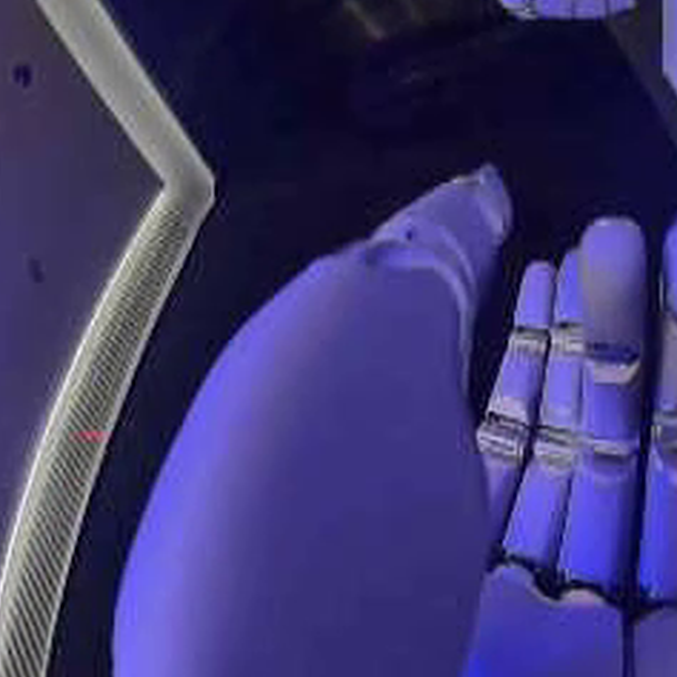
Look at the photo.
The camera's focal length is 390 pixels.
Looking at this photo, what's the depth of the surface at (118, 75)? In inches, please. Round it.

54

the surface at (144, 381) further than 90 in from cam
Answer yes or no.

No.

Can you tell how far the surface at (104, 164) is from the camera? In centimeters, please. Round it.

138

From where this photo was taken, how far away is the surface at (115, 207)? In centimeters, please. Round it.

142

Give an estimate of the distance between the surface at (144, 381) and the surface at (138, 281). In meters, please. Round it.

0.34

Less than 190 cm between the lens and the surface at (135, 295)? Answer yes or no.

Yes.

